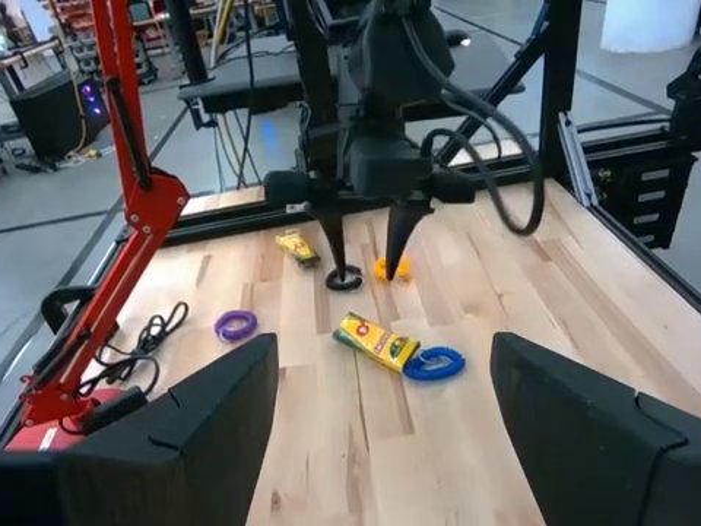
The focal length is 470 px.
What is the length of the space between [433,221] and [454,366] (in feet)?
0.985

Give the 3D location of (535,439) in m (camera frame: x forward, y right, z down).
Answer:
(0.088, 0.034, 0.033)

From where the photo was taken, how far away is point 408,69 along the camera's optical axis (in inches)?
12.81

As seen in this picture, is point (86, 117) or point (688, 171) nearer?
point (688, 171)

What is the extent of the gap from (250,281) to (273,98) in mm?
580

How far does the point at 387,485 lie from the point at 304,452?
83 millimetres

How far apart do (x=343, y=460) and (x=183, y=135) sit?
14.234ft

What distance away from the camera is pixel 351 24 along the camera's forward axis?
35.8 centimetres

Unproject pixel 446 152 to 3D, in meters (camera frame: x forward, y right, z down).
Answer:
(0.745, 0.150, -0.173)

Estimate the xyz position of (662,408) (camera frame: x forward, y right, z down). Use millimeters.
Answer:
(70, 47, 22)

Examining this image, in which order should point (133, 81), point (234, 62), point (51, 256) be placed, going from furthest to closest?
point (51, 256) → point (234, 62) → point (133, 81)

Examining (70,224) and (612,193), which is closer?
(612,193)

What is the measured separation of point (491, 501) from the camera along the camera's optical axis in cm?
36.1

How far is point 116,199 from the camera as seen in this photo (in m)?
3.415

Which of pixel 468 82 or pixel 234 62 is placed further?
pixel 234 62

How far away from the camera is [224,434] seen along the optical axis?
0.230 ft

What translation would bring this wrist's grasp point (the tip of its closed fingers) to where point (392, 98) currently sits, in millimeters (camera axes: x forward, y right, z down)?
(231, 21, -138)

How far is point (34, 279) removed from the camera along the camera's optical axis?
2.647 meters

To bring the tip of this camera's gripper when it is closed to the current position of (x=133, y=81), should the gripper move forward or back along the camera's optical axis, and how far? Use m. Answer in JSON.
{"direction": "forward", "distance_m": 0.228}

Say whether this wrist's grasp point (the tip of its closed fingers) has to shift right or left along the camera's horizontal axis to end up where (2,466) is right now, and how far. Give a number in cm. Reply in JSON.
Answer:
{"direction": "left", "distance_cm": 3.4}

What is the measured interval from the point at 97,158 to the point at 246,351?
481.2 cm

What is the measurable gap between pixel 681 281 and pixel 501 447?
0.306m

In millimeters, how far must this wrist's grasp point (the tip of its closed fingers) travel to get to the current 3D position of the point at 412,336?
425

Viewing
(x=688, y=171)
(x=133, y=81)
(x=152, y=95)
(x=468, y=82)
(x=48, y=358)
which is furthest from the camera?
(x=152, y=95)

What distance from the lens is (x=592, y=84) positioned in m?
3.580

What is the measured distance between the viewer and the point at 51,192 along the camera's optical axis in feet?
12.210

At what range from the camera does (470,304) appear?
1.819 feet
